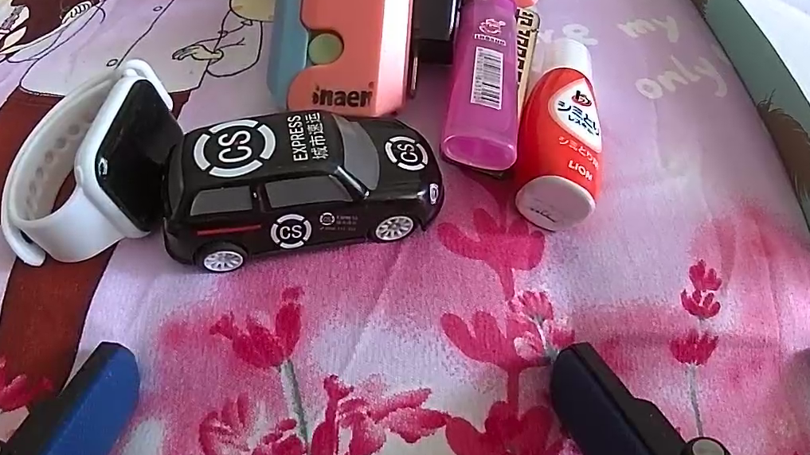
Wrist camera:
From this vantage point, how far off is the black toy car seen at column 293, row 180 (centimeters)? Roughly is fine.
11
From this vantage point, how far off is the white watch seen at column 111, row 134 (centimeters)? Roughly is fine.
11
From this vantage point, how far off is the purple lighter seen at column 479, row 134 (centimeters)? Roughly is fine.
12
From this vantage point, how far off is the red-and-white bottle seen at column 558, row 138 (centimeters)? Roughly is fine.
12
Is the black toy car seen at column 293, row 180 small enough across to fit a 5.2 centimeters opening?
yes
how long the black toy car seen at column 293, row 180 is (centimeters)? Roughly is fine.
7
